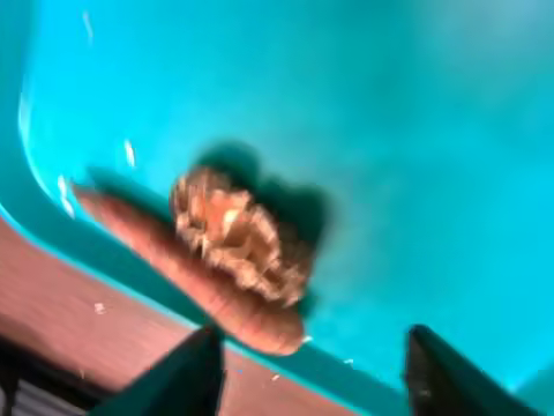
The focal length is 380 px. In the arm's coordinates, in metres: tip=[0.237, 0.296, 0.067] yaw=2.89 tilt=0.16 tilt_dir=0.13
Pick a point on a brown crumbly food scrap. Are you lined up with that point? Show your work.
Brown crumbly food scrap: at (251, 246)
Spot straight below the gripper: (338, 209)
Offset right in the picture ≈ -0.032 m
Offset up in the picture ≈ -0.007 m
Picture right, in the arm's axes = (cos(yaw), sin(yaw)) = (cos(2.89), sin(2.89)) = (-0.969, 0.249)
Picture up, in the arm's axes = (-sin(yaw), cos(yaw)) = (-0.249, -0.969)
Move = offset right * picture right + offset up * picture up = -0.032 * (-0.969, 0.249) + (-0.007) * (-0.249, -0.969) = (0.033, -0.001) m
New position = tip + move = (0.237, 0.296) + (0.033, -0.001) = (0.270, 0.295) m
Length of the move = sqrt(0.033^2 + (-0.001)^2) = 0.033 m
Lined up (within 0.02 m)? 0.033 >= 0.02, so no
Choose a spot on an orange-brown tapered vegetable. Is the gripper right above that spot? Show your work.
Orange-brown tapered vegetable: at (266, 325)
Spot straight below the gripper: (338, 209)
Offset right in the picture ≈ -0.028 m
Offset up in the picture ≈ -0.047 m
Picture right, in the arm's axes = (cos(yaw), sin(yaw)) = (cos(2.89), sin(2.89)) = (-0.969, 0.249)
Picture up, in the arm's axes = (-sin(yaw), cos(yaw)) = (-0.249, -0.969)
Move = offset right * picture right + offset up * picture up = -0.028 * (-0.969, 0.249) + (-0.047) * (-0.249, -0.969) = (0.039, 0.039) m
New position = tip + move = (0.237, 0.296) + (0.039, 0.039) = (0.276, 0.335) m
Length of the move = sqrt(0.039^2 + 0.039^2) = 0.055 m
Lined up (within 0.02 m)? 0.055 >= 0.02, so no
